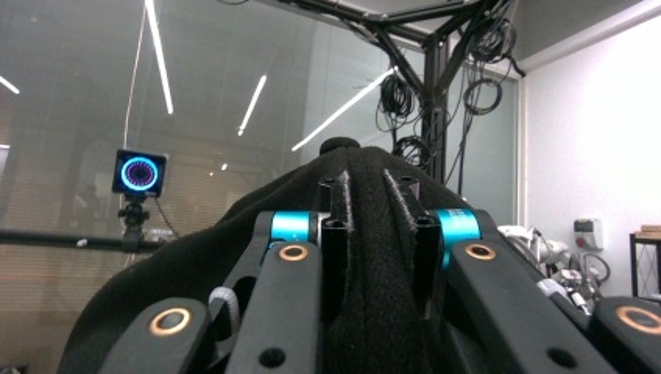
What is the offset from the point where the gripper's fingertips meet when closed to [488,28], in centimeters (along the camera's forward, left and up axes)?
(114.4, -58.3, 59.6)

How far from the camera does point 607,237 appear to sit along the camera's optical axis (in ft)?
9.291

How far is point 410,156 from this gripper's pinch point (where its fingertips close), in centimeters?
125.9

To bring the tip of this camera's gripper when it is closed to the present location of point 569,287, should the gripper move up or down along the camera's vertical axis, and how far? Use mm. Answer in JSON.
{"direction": "down", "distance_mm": 795}

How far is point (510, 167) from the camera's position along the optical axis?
3634mm

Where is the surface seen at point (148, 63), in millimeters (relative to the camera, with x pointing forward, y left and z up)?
(2364, 1272, 867)

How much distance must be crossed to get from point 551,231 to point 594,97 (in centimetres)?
130.4

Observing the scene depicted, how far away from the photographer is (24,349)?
1.753m

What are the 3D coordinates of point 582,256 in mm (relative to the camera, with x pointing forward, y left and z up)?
(2986, -2238, -621)

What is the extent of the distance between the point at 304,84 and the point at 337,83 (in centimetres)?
29.6

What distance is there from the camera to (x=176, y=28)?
2.465 m

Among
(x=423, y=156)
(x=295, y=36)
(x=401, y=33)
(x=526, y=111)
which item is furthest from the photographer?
(x=526, y=111)

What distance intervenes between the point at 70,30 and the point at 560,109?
4148 mm

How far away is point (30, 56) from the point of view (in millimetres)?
2018

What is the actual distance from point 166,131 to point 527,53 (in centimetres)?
386.9

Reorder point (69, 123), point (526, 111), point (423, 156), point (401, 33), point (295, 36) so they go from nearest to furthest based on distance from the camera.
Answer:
point (423, 156)
point (401, 33)
point (69, 123)
point (295, 36)
point (526, 111)

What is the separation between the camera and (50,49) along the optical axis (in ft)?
6.775

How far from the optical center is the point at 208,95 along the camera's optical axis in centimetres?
251.3

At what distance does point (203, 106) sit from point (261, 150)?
0.523m

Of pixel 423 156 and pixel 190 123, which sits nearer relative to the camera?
pixel 423 156

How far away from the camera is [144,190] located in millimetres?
967

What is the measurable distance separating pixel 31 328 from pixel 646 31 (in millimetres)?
4763

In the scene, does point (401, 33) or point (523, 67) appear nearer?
point (401, 33)

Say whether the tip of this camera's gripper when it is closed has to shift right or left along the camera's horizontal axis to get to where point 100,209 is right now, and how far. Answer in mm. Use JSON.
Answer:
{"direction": "left", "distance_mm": 1438}

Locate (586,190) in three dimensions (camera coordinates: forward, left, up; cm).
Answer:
(302.9, -231.3, -4.0)

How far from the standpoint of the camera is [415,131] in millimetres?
1353
